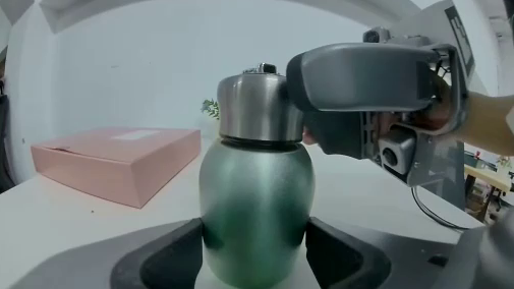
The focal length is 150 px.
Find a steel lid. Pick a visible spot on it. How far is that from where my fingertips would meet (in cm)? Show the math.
Where the fingertips would meet: pixel (263, 216), depth: about 11.0 cm
Steel lid: pixel (254, 106), depth: about 6.2 cm
Forward = object depth - fingertip depth = 6.2 - 11.0 = -4.8 cm
Right of the fingertips: about -0.7 cm
Down from the fingertips: about -7.0 cm
Straight-line distance = sqrt(forward^2 + right^2 + down^2) = sqrt((-4.8)^2 + (-0.7)^2 + (-7.0)^2) = 8.5 cm
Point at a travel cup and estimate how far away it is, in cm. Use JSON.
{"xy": [257, 201], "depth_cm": 6.2}
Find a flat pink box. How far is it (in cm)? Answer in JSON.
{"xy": [121, 158], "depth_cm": 14.4}
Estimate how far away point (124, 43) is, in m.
0.441
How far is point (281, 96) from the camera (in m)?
0.061
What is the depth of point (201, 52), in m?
0.489
